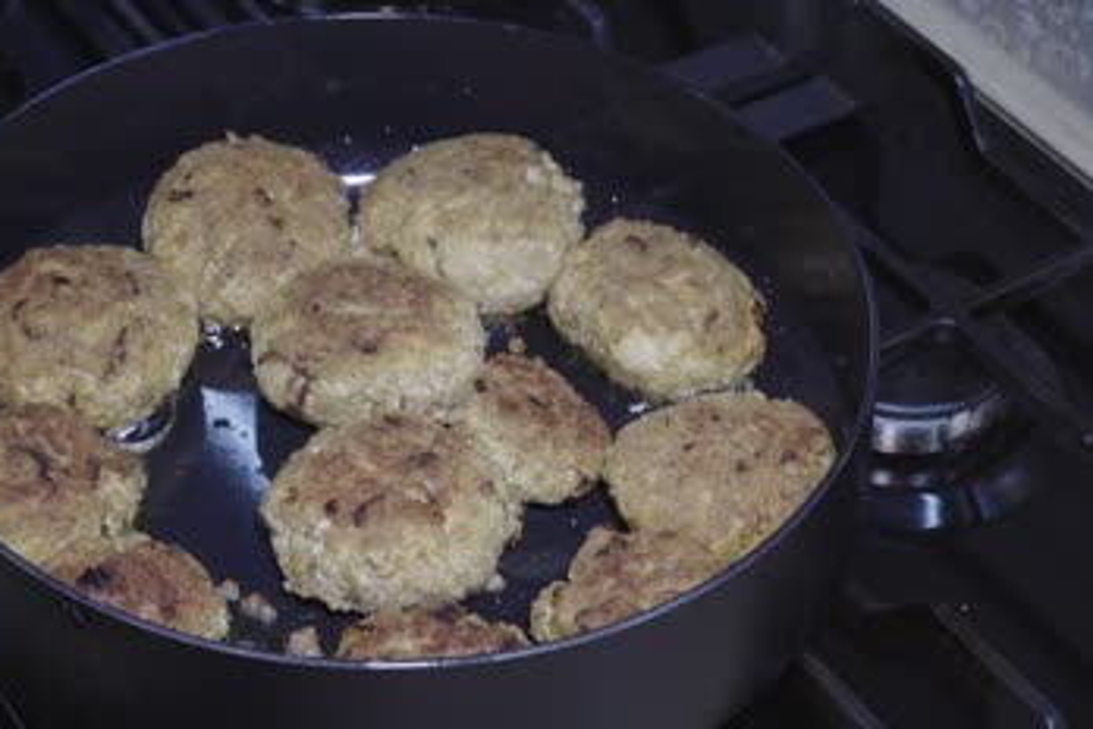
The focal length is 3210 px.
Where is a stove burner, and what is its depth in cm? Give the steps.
Position in the image: (946, 441)
Edges: (934, 331), (956, 526)
Span in pixels = sqrt((956 - 934)**2 + (526 - 331)**2) = 196 px
True span ~ 5.9 cm
Distance from the camera = focal length * true span / span in pixels = 3210 * 5.9 / 196 = 96.6 cm
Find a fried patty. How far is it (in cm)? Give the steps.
Position in the image: (387, 516)
Edges: (265, 520), (519, 513)
Span in pixels = sqrt((519 - 265)**2 + (520 - 513)**2) = 254 px
True span ~ 7.3 cm
Distance from the camera = focal length * true span / span in pixels = 3210 * 7.3 / 254 = 92.3 cm
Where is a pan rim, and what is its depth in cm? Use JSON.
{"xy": [406, 664], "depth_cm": 80.7}
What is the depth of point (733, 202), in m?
1.019
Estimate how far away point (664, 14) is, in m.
1.121
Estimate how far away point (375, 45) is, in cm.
104.5
